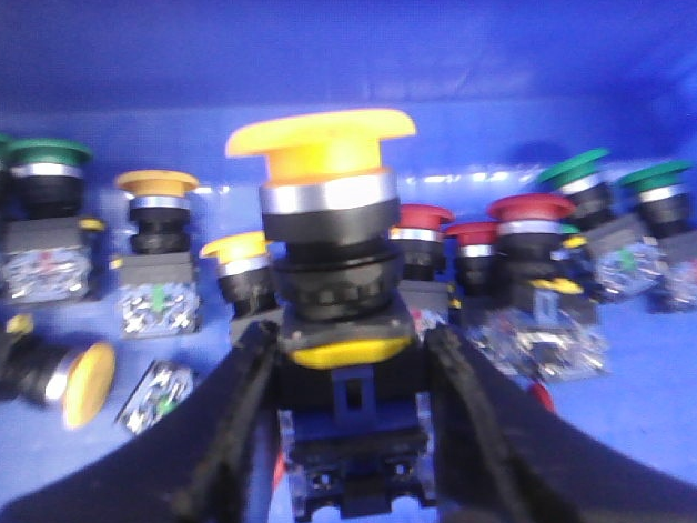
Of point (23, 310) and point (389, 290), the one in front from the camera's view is point (389, 290).
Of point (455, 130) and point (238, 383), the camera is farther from point (455, 130).
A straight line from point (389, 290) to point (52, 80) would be 21 cm long.
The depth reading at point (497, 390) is 9 cm.
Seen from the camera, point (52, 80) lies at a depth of 25 cm.
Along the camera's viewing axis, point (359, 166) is 10 cm out.
